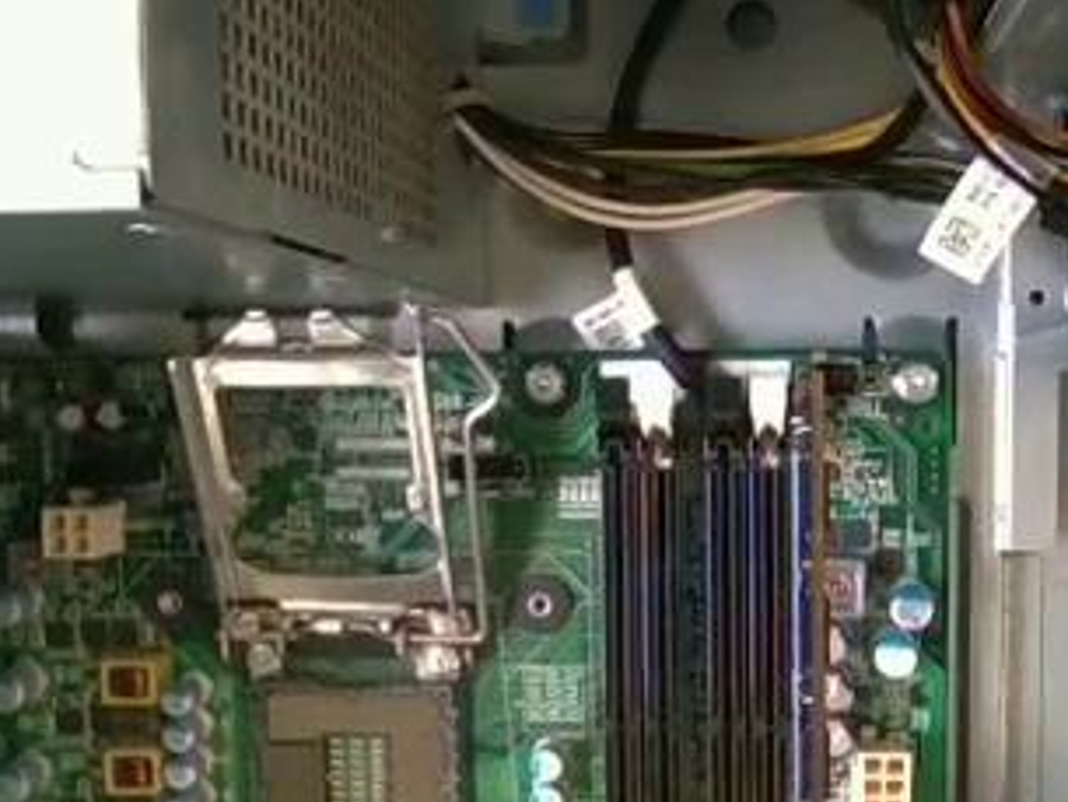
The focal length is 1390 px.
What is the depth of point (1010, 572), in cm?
28.5
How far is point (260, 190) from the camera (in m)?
0.16
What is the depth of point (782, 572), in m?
0.27
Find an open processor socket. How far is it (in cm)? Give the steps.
Position in the image: (358, 782)
Edges: (260, 787), (456, 787)
Size in pixels = 456 - 260 = 196 px
Real size: about 4.0 cm
Depth = focal length * real size / size in pixels = 1390 * 4.0 / 196 = 28.4 cm
